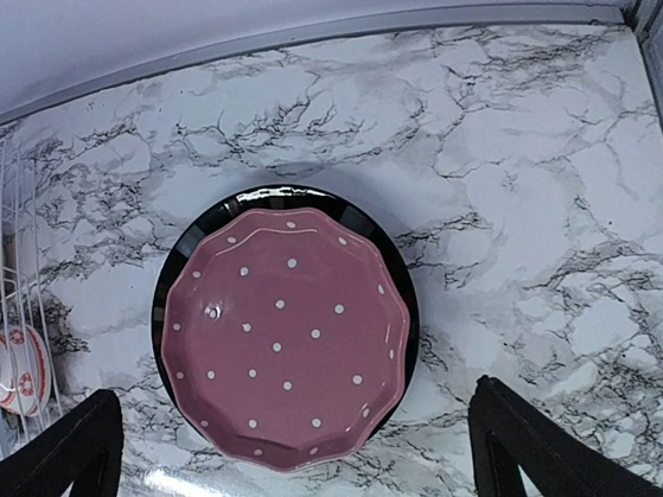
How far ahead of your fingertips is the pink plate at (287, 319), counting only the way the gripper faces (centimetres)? Roughly 16.5 centimetres.
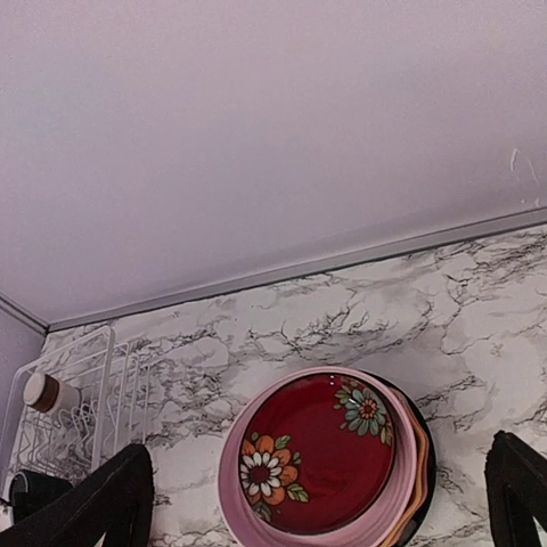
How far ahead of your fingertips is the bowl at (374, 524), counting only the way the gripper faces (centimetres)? Roughly 8.3 centimetres.
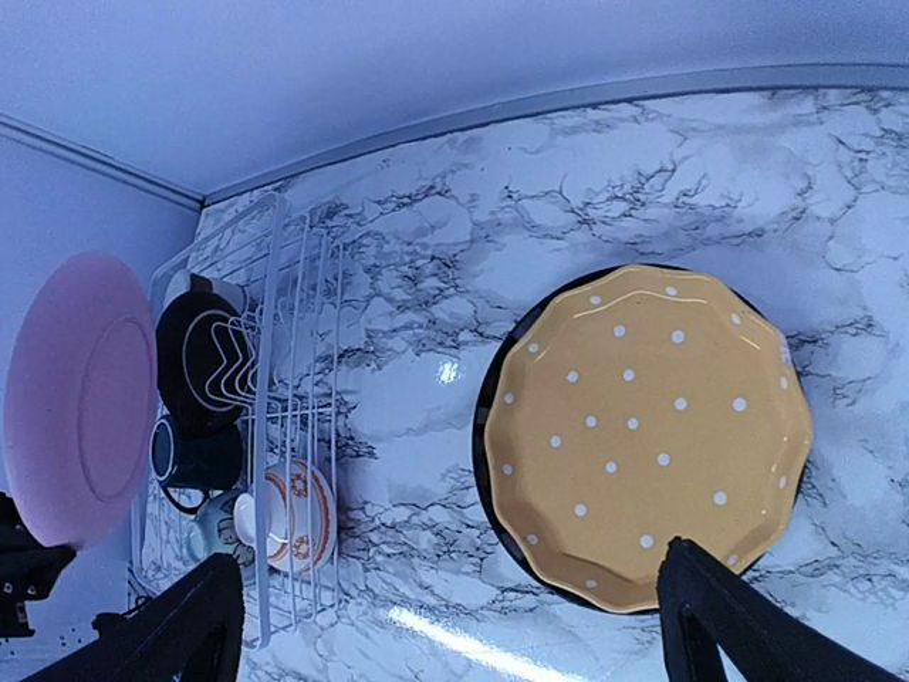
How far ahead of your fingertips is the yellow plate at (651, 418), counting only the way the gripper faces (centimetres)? Roughly 14.8 centimetres.
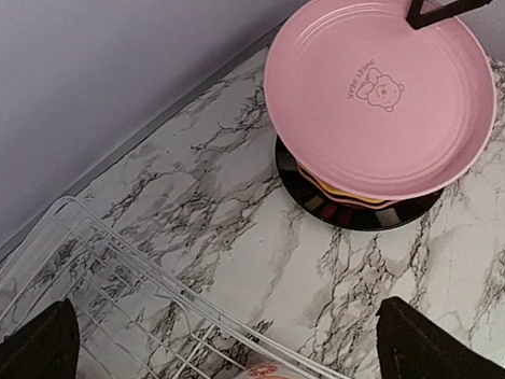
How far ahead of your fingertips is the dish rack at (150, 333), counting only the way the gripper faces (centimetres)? Roughly 17.9 centimetres.
